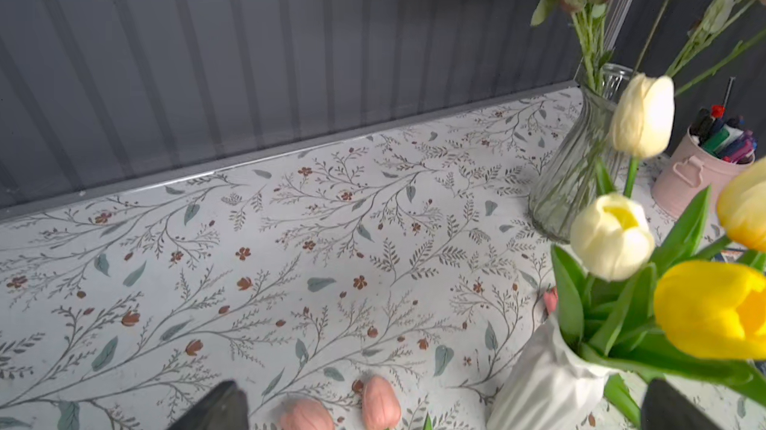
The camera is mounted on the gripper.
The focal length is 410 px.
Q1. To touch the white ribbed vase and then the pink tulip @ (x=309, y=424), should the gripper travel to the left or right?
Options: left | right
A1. left

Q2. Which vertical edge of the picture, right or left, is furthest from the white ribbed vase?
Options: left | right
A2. left

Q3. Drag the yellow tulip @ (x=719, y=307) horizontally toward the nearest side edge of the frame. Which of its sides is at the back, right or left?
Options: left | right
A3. left

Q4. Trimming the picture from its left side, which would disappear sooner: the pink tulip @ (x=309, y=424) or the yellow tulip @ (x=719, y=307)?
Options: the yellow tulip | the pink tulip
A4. the pink tulip

